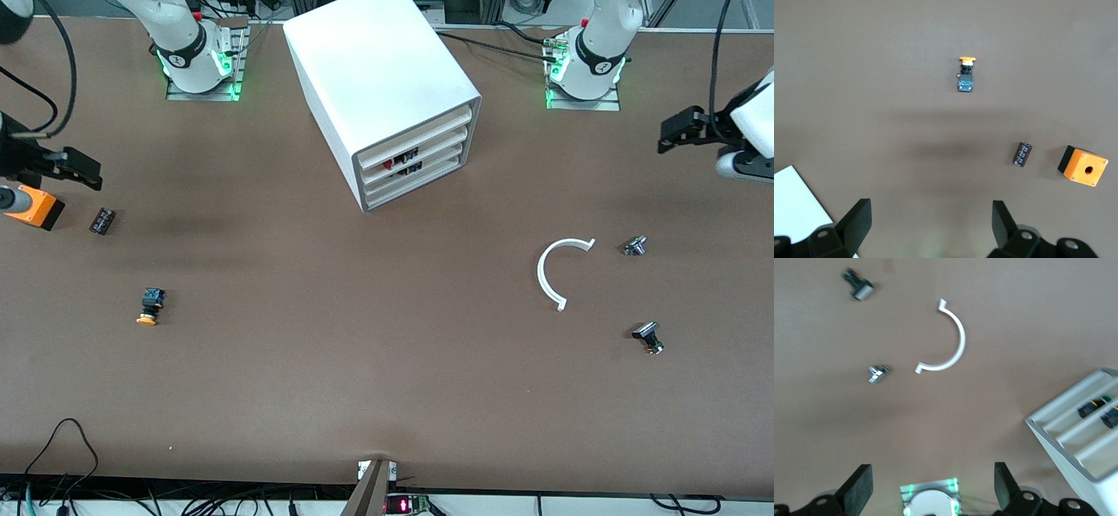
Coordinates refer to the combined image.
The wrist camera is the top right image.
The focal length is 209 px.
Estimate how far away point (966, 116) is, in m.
0.548
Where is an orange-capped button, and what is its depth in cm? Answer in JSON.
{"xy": [966, 75], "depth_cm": 49.6}
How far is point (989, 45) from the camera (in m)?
0.503
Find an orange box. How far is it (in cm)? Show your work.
Pixel: (1083, 166)
Edges: (1076, 181), (1088, 152)
Span in pixels = sqrt((1088 - 1076)^2 + (181 - 152)^2) = 31 px
Physical span: about 8.2 cm
Distance = focal length * physical span / span in pixels = 209 * 8.2 / 31 = 55.3 cm
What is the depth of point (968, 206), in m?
0.616
